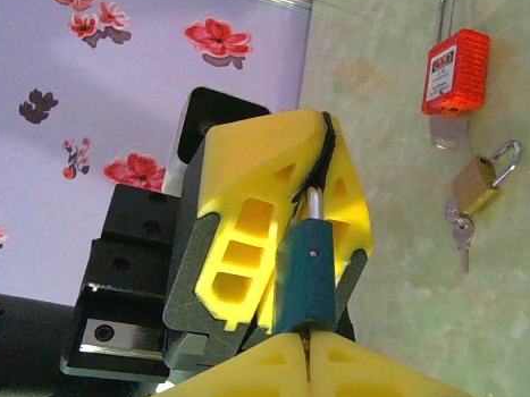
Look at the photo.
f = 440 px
<question>Please state whether the brass padlock seen at (476, 183) is down or up from the red padlock seen at (456, 75) in the image frame.</question>
<answer>down</answer>
<question>When the red padlock seen at (456, 75) is moved to the silver key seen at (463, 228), is the motion up or down in the image?</question>
<answer>down</answer>
<question>Would you say the brass padlock seen at (476, 183) is narrower than 4 cm? Reply YES or NO.</question>
<answer>YES</answer>
